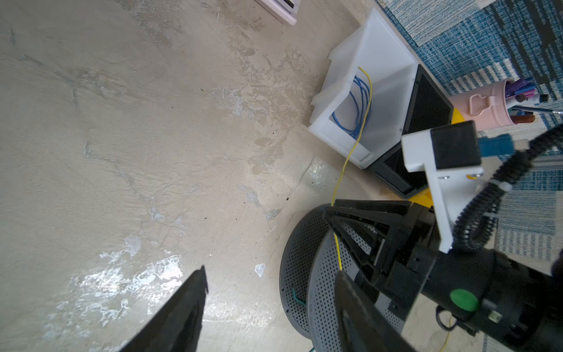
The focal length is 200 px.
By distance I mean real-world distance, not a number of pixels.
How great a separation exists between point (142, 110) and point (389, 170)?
14.28 inches

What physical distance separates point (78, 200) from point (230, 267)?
17.3 cm

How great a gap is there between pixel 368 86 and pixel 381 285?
12.96 inches

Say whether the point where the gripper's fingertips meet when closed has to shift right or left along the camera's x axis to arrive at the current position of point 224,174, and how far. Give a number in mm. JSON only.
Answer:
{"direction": "left", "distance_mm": 58}

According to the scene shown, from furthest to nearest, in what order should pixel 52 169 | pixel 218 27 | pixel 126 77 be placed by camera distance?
pixel 218 27
pixel 126 77
pixel 52 169

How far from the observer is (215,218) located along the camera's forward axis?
0.811ft

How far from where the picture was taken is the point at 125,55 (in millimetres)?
217

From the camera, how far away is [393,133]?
29.1cm

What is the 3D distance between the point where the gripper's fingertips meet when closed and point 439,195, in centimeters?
14.8

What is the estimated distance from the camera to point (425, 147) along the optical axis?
15.6 cm

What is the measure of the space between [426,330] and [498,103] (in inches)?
18.17

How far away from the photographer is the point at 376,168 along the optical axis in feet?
1.044

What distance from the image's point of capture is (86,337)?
19.0 centimetres

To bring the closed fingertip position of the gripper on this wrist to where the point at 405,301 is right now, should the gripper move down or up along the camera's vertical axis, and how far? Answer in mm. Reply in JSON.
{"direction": "down", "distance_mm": 44}

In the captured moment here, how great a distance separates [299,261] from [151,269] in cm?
19.2

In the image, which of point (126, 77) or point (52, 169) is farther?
point (126, 77)

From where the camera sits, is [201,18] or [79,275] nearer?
[79,275]

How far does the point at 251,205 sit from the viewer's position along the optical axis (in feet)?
0.881

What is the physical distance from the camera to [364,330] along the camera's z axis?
0.232 feet

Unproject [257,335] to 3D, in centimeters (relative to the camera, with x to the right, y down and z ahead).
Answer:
(-1.7, 20.6, 26.2)

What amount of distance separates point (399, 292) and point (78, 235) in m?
0.291

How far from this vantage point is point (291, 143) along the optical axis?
0.301 metres

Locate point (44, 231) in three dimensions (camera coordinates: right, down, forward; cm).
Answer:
(-20.8, 5.4, 18.2)

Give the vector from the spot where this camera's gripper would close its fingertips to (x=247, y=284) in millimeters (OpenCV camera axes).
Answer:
(-29, 91, 166)

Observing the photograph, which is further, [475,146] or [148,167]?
[148,167]

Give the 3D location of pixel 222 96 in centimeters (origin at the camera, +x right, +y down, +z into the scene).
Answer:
(-6.3, -9.1, 26.0)

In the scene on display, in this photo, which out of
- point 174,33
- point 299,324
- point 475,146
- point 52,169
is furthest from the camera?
point 299,324
